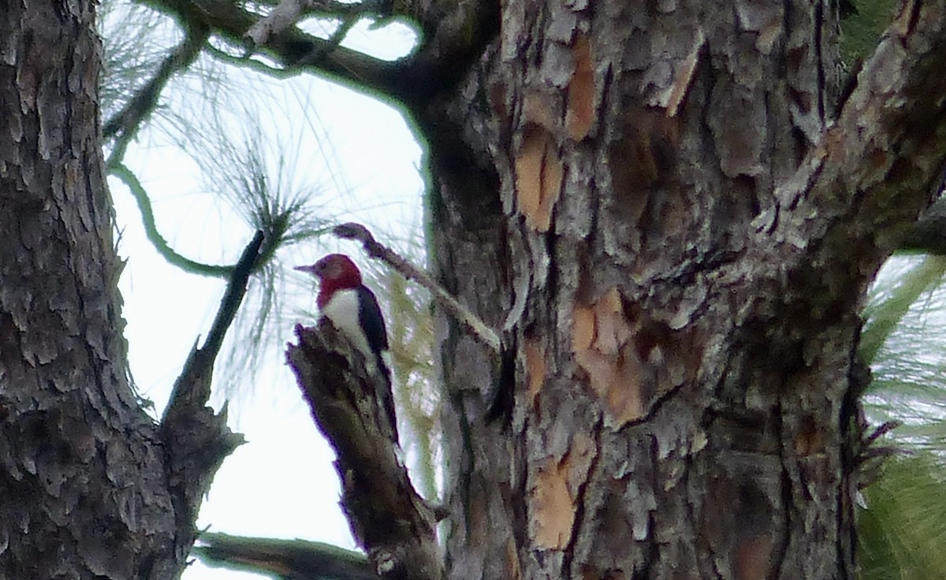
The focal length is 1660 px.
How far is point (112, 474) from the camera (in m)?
1.581
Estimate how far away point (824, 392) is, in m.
1.265
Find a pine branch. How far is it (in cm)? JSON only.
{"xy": [151, 93], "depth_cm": 196.9}
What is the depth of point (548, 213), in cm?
136.2
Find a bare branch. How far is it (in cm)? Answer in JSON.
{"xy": [195, 416], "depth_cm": 162.7}
